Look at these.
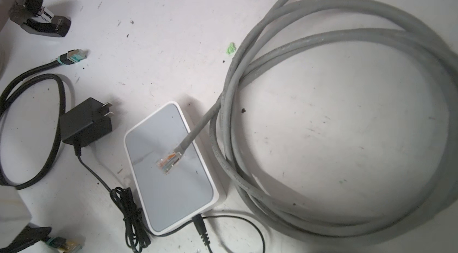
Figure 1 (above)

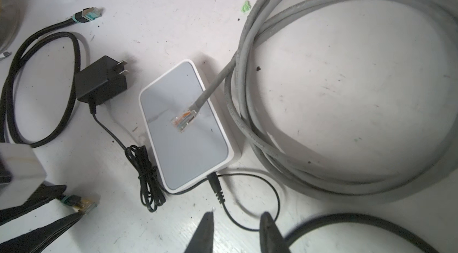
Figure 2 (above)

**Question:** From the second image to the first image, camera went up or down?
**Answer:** up

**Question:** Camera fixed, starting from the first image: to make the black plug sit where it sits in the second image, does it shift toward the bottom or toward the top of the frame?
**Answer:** toward the top

